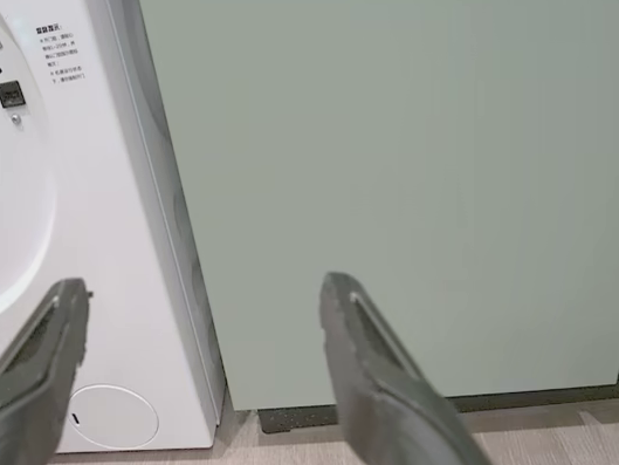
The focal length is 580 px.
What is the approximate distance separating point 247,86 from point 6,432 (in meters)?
0.43

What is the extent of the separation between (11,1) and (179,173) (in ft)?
0.71

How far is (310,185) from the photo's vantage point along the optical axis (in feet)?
1.72

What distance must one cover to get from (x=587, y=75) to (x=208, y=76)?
30.3cm

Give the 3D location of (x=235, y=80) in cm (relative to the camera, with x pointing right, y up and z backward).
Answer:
(-6.0, 12.5, -46.9)

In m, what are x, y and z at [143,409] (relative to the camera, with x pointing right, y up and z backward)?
(-0.193, -0.209, -0.659)

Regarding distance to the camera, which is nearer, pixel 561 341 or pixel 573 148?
pixel 573 148

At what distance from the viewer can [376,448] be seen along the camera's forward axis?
8.2cm

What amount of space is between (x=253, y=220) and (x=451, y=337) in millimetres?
243

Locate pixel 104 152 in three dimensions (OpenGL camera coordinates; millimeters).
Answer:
(-180, 69, -486)

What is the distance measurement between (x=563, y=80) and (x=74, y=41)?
395 mm

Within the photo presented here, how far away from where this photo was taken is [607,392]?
71.1 cm

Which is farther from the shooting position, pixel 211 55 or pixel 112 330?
pixel 112 330

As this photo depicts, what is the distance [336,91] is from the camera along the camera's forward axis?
482 mm

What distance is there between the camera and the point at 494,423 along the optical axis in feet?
2.45

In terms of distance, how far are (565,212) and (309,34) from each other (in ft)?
0.93

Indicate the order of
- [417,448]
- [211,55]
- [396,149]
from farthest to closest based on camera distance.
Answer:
[396,149]
[211,55]
[417,448]

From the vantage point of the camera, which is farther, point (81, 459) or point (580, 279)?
point (81, 459)

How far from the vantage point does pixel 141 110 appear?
1.601 feet

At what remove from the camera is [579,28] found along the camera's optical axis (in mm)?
476

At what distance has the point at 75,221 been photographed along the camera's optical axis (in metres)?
0.52

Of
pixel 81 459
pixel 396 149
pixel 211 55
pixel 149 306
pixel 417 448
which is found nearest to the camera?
pixel 417 448

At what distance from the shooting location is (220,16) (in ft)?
1.45
